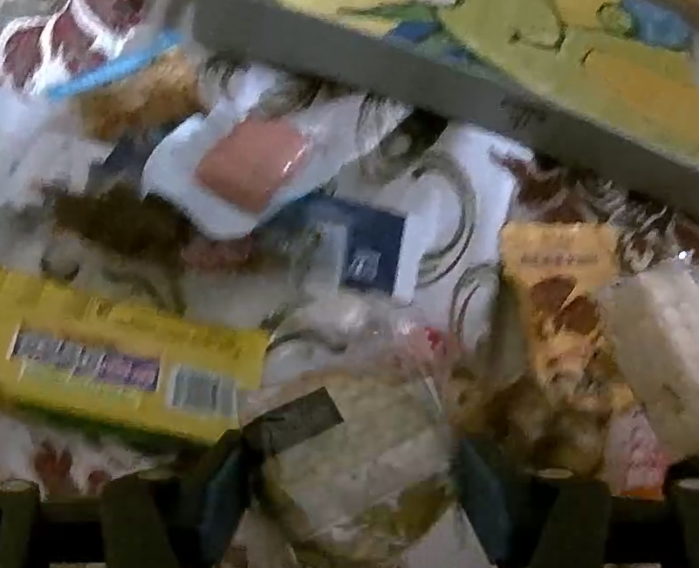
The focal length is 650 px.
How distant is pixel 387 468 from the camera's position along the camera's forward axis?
135 millimetres

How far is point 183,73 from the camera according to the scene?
301 mm

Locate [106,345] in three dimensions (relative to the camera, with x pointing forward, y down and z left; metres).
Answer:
(0.211, 0.021, 0.084)

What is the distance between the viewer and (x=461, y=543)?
21.9 cm

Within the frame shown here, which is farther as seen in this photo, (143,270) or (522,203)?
(522,203)

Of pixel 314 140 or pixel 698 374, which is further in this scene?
pixel 314 140

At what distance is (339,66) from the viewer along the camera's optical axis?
11.85 inches

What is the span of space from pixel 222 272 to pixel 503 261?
0.126m

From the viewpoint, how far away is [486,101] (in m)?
0.298

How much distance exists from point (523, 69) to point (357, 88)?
119 millimetres

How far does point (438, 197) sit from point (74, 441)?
0.181 metres

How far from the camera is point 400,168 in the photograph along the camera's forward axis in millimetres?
302

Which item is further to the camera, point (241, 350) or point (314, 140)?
point (314, 140)

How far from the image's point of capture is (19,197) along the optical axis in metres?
0.244

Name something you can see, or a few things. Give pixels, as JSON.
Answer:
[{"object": "clear-wrapped round cake", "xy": [359, 470]}]

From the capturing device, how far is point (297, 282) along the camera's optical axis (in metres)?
0.238

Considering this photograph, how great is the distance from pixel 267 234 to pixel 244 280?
0.021 meters

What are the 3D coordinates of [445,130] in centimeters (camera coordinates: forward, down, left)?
(31.8, -7.8, -4.8)
